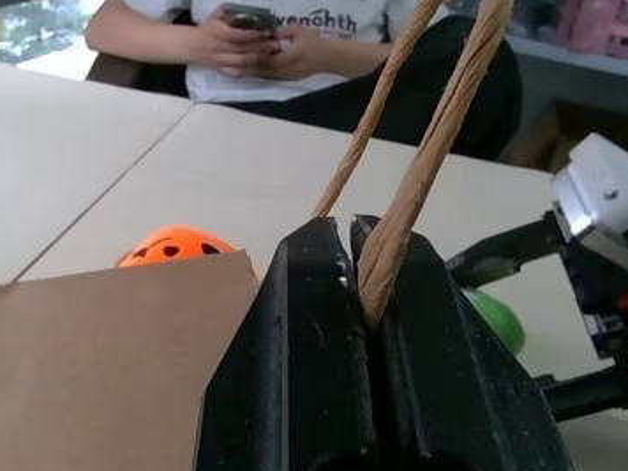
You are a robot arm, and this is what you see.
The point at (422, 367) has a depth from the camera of 63 mm.
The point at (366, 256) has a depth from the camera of 74 mm.
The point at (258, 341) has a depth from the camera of 68 mm.
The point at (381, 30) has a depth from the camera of 1172 mm.
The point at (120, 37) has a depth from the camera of 1084 mm.
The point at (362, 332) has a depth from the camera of 67 mm.
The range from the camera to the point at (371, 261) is 73 mm.
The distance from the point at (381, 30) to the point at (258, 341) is 1166 mm.
